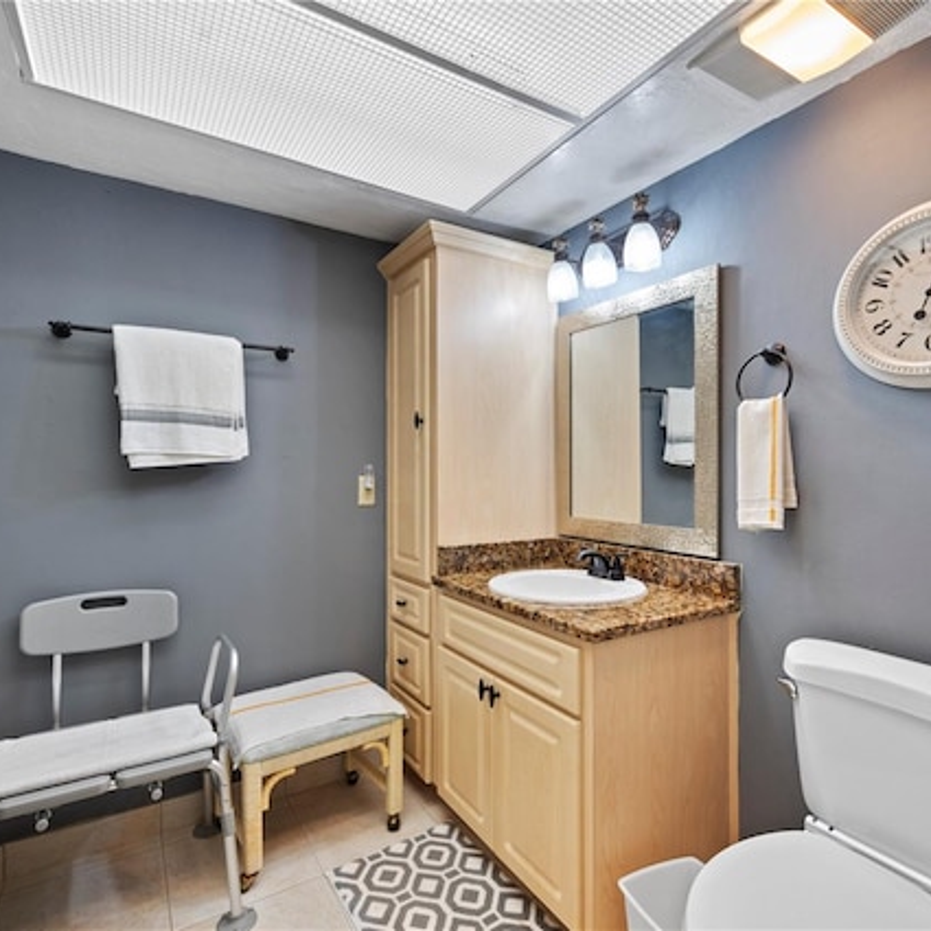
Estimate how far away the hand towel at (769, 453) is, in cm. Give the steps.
Edges: (766, 397), (766, 530)
Real span ≈ 34.7 cm
Apparent span = 530 - 397 = 133 px
Focal length ≈ 570 px
Distance = focal length * real span / apparent span = 570 * 34.7 / 133 = 148.7 cm
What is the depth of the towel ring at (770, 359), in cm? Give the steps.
Edges: (735, 375), (794, 375)
Real span ≈ 16.0 cm
Apparent span = 794 - 735 = 59 px
Distance = focal length * real span / apparent span = 570 * 16.0 / 59 = 154.6 cm
